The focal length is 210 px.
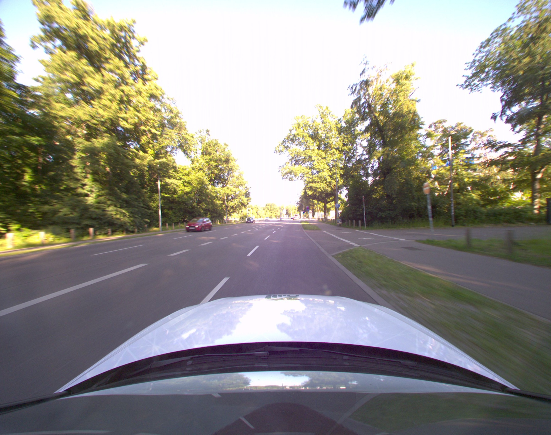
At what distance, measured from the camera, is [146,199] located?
23.8 meters

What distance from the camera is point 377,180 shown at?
814 inches

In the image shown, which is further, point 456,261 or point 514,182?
point 514,182

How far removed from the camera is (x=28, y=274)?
5597 millimetres

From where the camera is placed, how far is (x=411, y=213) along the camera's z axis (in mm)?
23779

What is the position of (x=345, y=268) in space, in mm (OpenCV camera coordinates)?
(1945, 1515, 6043)

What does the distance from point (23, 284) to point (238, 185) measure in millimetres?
50608

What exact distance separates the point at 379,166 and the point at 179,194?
28677 millimetres

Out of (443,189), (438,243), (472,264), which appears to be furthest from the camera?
(443,189)

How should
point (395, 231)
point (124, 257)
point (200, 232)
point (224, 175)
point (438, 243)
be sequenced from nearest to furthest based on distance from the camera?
point (124, 257) → point (438, 243) → point (395, 231) → point (200, 232) → point (224, 175)

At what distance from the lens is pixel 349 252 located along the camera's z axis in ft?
27.2

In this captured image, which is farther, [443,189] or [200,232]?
[443,189]

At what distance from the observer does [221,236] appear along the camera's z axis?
16.4 m

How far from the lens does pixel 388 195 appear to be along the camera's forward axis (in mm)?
21909

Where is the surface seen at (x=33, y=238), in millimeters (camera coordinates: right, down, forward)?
(-16547, 1485, 13862)

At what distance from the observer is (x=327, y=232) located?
1882cm

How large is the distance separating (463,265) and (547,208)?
19.2 metres

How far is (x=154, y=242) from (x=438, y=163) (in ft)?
92.6

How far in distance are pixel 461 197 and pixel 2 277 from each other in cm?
3026

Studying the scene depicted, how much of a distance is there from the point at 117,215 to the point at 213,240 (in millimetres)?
12070

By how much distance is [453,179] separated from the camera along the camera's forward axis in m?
22.2

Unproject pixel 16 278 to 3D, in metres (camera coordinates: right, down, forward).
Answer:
(-6.60, 1.54, 5.18)

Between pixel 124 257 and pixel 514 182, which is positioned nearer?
pixel 124 257
